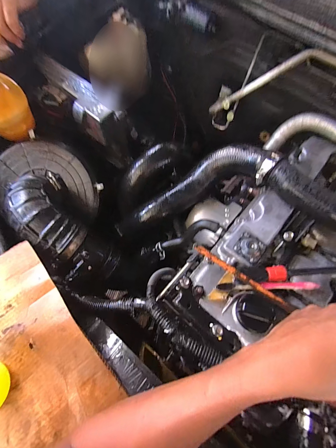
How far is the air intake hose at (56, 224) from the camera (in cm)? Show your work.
Edge pixels: (22, 176), (104, 280)
True size ≈ 25.0 cm
Size in pixels = √((104 - 22)² + (280 - 176)²) = 132 px
Focal length ≈ 230 px
Depth = focal length · true size / size in pixels = 230 · 25.0 / 132 = 43.6 cm
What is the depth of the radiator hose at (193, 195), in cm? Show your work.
Edge pixels: (117, 230), (277, 155)
True size ≈ 38.1 cm
Size in pixels = √((277 - 117)² + (230 - 155)²) = 177 px
Depth = focal length · true size / size in pixels = 230 · 38.1 / 177 = 49.5 cm
